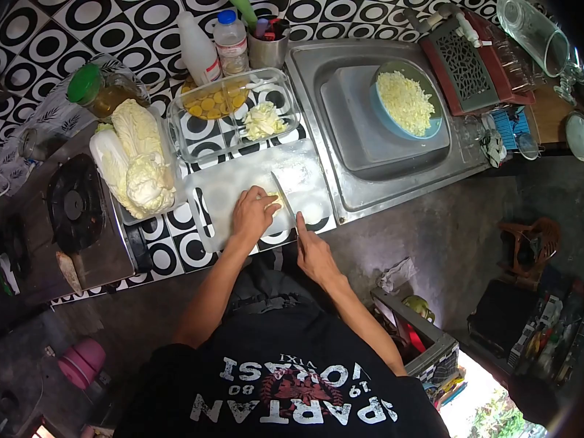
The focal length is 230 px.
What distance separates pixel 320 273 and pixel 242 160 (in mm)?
306

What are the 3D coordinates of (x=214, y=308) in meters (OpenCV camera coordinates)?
(-0.132, 0.155, 0.353)

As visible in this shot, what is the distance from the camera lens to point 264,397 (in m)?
0.20

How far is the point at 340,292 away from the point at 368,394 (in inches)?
8.52

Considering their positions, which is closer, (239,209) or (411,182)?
(239,209)

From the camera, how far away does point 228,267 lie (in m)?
0.39

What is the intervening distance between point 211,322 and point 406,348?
46.78 inches

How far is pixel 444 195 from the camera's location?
1.48 m

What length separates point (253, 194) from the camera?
0.46 m

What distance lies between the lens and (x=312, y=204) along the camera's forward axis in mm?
537

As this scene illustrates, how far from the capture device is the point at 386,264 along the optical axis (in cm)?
148.1

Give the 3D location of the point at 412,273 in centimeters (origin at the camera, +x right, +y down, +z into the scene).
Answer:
(93.7, 41.3, 152.2)

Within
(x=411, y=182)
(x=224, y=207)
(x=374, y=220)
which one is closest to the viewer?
(x=224, y=207)

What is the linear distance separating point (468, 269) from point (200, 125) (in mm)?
2187

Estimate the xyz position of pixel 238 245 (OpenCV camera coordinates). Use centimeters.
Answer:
(-10.2, 5.1, 42.5)

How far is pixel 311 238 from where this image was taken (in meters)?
0.46

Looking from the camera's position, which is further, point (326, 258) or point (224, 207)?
point (224, 207)

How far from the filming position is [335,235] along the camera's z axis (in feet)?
4.68

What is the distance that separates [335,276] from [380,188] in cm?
27.0

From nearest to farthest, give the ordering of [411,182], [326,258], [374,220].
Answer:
[326,258] < [411,182] < [374,220]

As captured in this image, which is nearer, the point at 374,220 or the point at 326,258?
the point at 326,258

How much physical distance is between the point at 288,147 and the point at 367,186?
0.22 m

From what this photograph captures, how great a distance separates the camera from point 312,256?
0.44 metres
